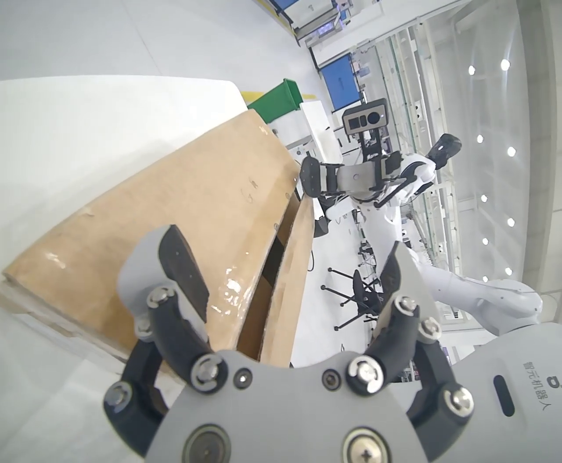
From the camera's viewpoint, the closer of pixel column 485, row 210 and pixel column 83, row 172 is pixel column 83, row 172.
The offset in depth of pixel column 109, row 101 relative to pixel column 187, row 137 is -11.3 centimetres.
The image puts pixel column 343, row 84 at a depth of 516.1 centimetres.
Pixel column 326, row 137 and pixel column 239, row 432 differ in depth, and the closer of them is pixel column 239, row 432.
